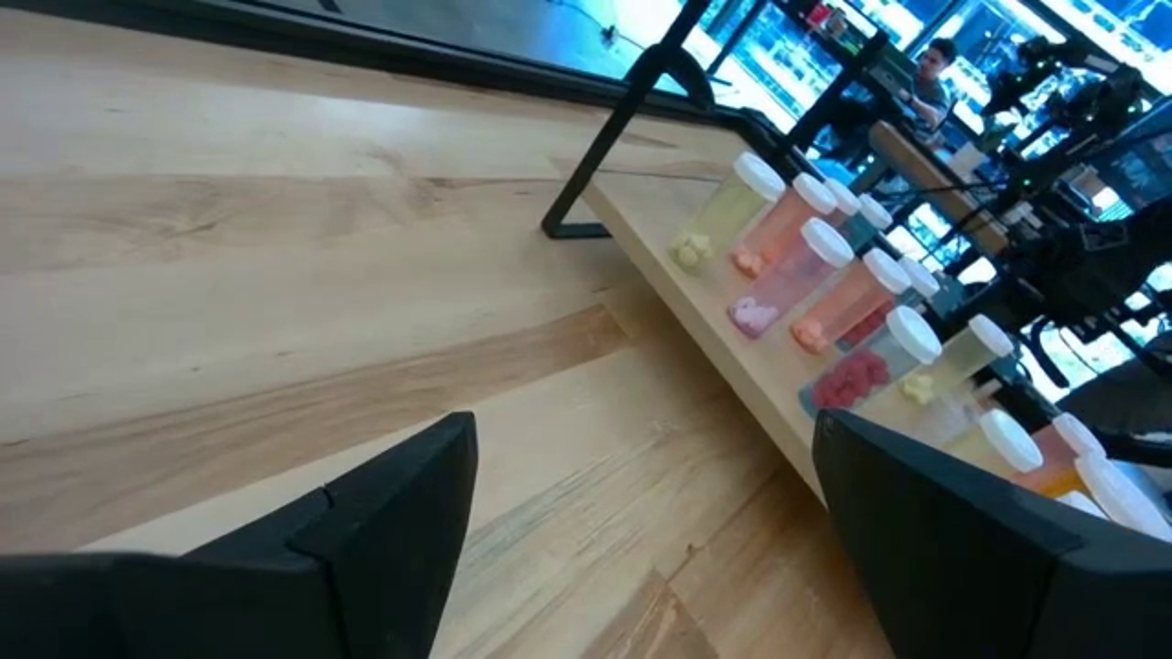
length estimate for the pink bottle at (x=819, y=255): 6 cm.
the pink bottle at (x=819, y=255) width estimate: 2 cm.
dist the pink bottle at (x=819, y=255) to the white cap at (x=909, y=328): 5 cm.
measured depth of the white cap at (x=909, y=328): 25 cm.
